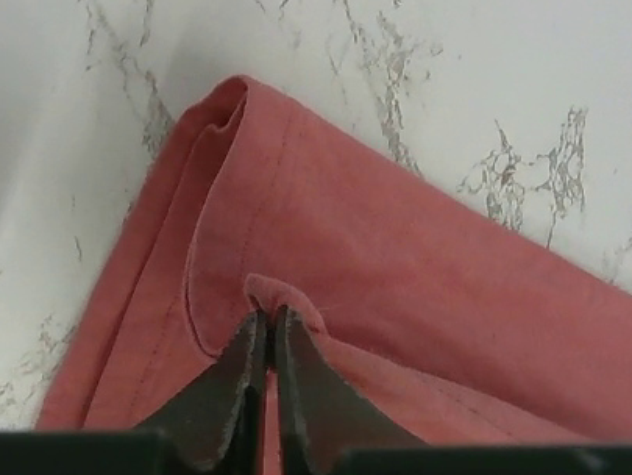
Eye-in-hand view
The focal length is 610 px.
The camera's distance to pixel (184, 188) comes out to 0.20 m.
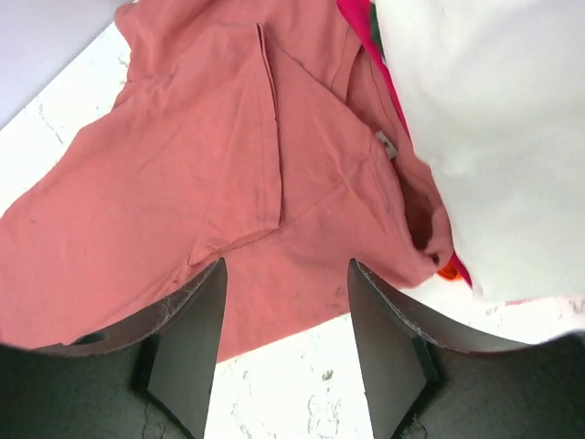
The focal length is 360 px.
The camera's distance to pixel (343, 374) comes out to 0.29 m.
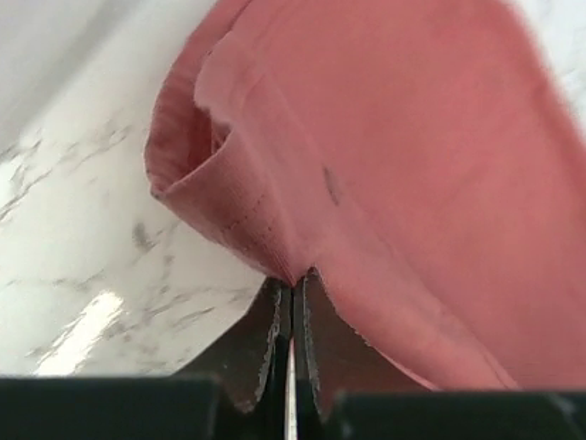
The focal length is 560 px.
The camera's distance to pixel (51, 355) comes out to 0.26 m.
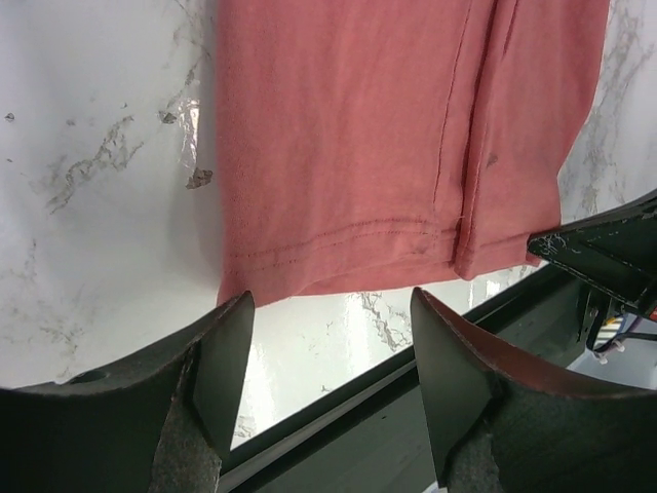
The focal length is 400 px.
The camera's distance to pixel (263, 84) comes out to 0.15 m.
